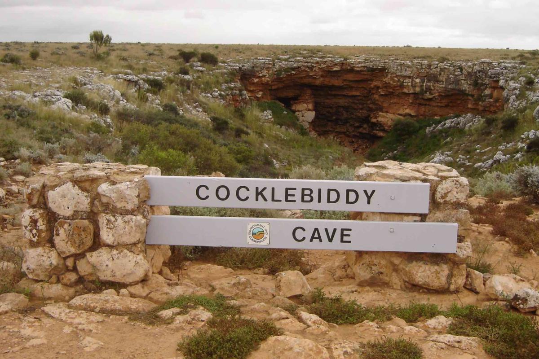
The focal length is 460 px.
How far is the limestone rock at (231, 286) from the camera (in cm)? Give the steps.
Endpoints: (213, 291), (251, 282)
Actual span ≈ 37.1 cm
Span in the image = √((251 - 213)² + (291 - 282)²) = 39 px
Distance = focal length · actual span / span in the image = 460 · 37.1 / 39 = 437.6 cm
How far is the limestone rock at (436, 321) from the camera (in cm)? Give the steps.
Endpoints: (424, 325), (452, 319)
Actual span ≈ 22.1 cm
Span in the image = √((452 - 424)² + (325 - 319)²) = 29 px
Distance = focal length · actual span / span in the image = 460 · 22.1 / 29 = 350.6 cm
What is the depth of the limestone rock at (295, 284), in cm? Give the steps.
Endpoints: (274, 285), (309, 285)
Actual span ≈ 32.4 cm
Span in the image = 309 - 274 = 35 px
Distance = focal length · actual span / span in the image = 460 · 32.4 / 35 = 425.8 cm
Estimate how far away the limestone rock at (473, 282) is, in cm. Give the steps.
Endpoints: (473, 269), (473, 292)
Actual span ≈ 23.0 cm
Span in the image = 292 - 269 = 23 px
Distance = focal length · actual span / span in the image = 460 · 23.0 / 23 = 460.0 cm
